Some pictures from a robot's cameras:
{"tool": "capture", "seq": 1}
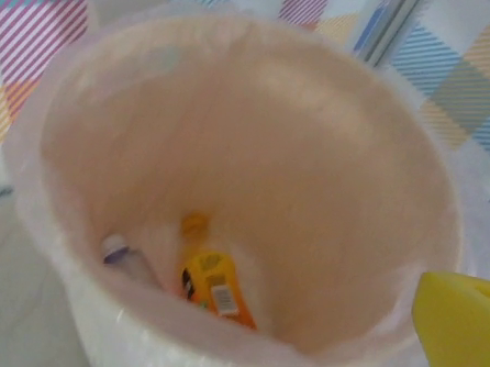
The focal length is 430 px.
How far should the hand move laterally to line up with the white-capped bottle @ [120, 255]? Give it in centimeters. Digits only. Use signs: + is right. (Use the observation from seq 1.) -8.1
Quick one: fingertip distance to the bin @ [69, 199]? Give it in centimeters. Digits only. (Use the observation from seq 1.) 16.3
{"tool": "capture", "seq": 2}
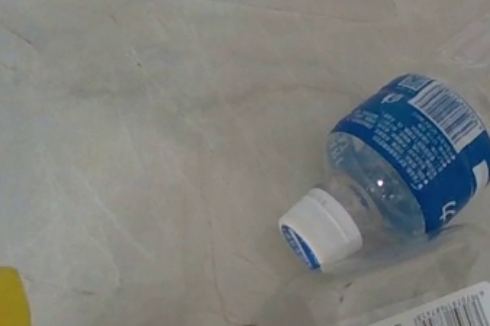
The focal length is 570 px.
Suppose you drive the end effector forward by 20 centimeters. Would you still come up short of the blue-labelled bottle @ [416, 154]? Nope
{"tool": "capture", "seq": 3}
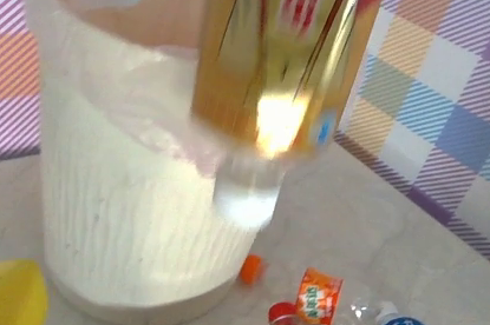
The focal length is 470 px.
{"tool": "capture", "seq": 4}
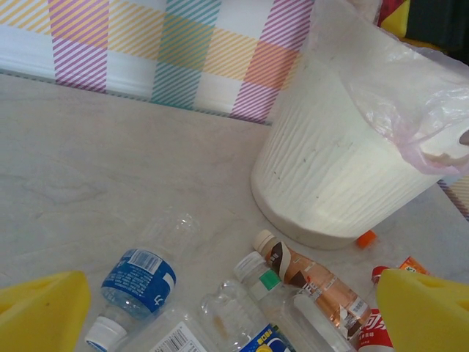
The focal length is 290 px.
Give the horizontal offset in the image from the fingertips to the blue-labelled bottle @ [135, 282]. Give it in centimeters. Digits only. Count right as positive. -8.9
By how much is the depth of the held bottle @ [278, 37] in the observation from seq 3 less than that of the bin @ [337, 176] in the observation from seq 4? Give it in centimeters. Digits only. 18.0
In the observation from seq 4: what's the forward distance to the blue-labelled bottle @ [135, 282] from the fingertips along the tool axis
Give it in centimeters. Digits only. 13.1
